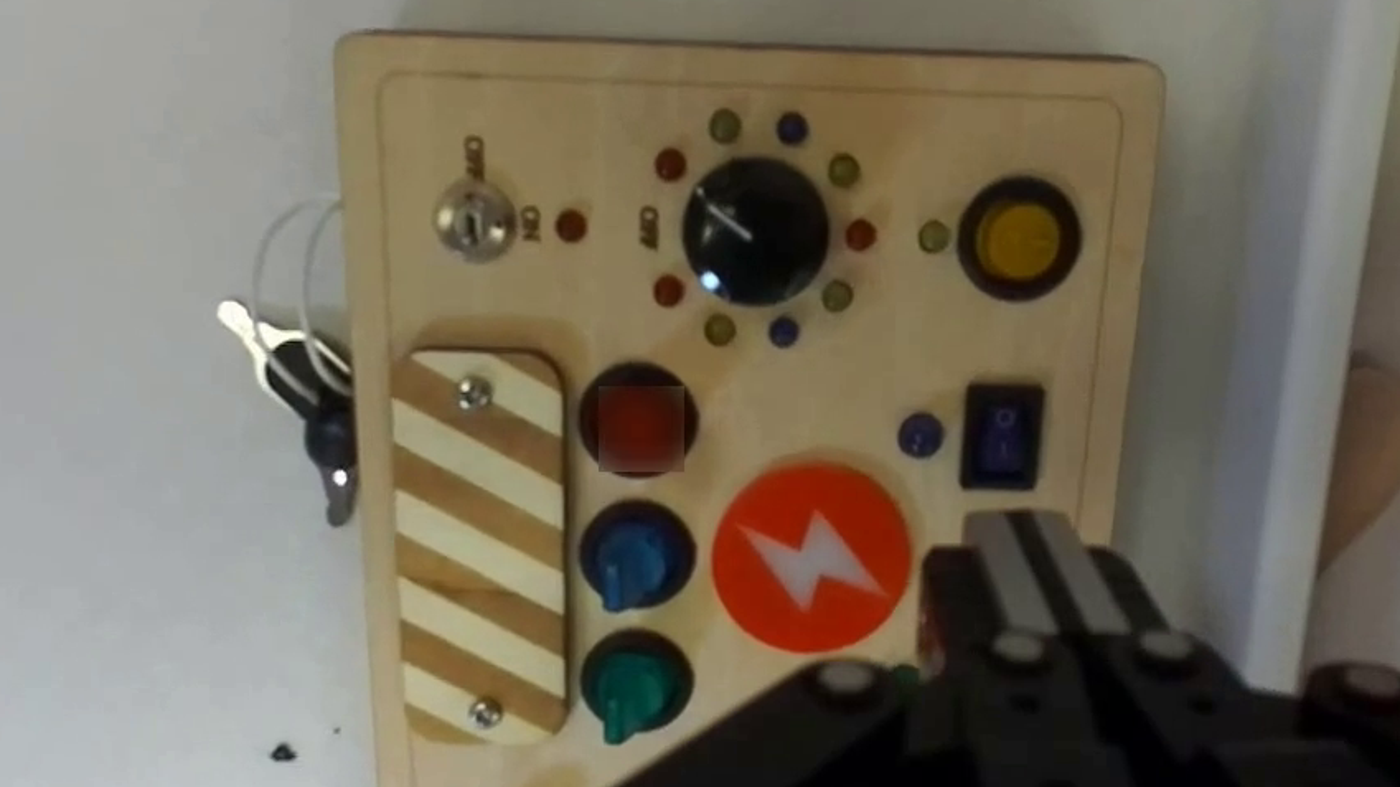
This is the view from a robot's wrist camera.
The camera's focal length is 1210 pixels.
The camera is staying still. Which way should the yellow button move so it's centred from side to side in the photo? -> Left
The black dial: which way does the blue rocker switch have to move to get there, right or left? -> Left
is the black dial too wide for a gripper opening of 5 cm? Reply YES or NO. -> NO
